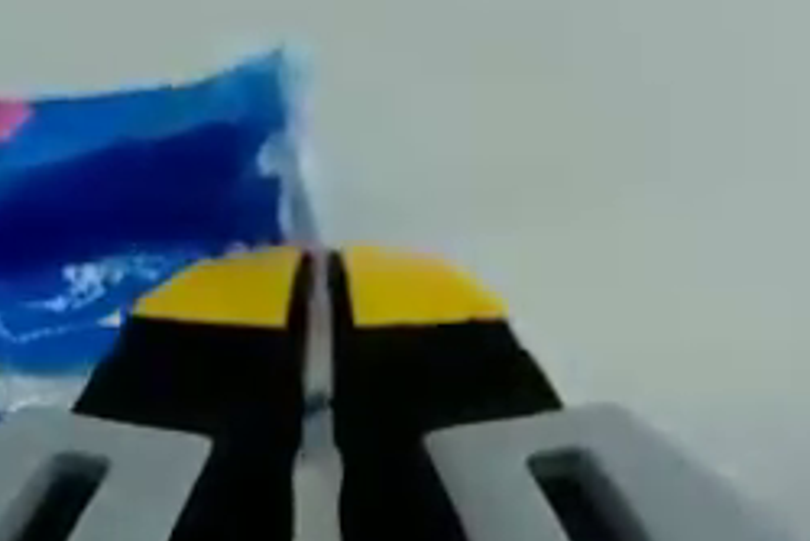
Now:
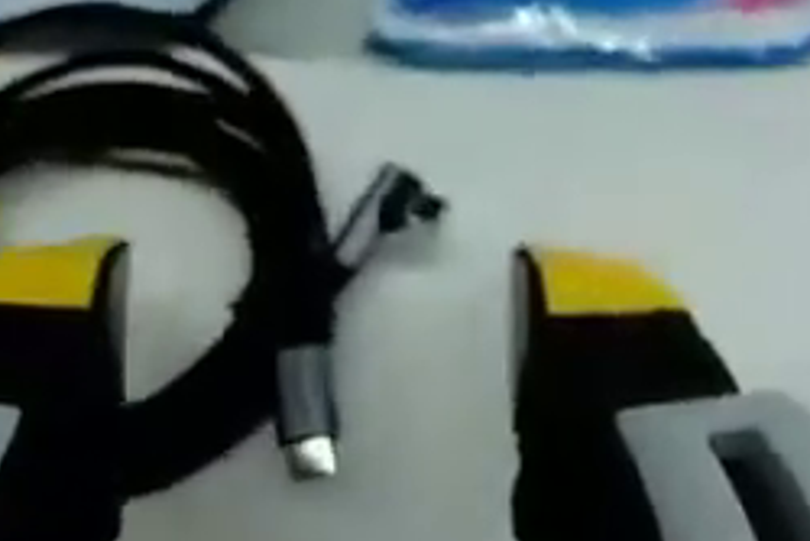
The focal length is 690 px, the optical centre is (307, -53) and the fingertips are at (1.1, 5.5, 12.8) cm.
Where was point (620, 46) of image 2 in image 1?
[33, 406]
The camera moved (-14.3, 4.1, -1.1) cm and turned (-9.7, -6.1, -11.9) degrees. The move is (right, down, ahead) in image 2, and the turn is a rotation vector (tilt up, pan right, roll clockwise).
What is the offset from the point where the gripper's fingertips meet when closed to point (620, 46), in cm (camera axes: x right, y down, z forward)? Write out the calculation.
Match in image 1: (33, 406)
Lens distortion: too large to triangulate
Estimated depth ≈ 15.9 cm
Right of the camera ≈ 7.8 cm
Down from the camera ≈ 2.5 cm
Offset = (right, down, depth) - fingertips = (7.8, 2.5, 15.9) - (1.1, 5.5, 12.8) = (6.7, -3.0, 3.1) cm
Between the fingers? no
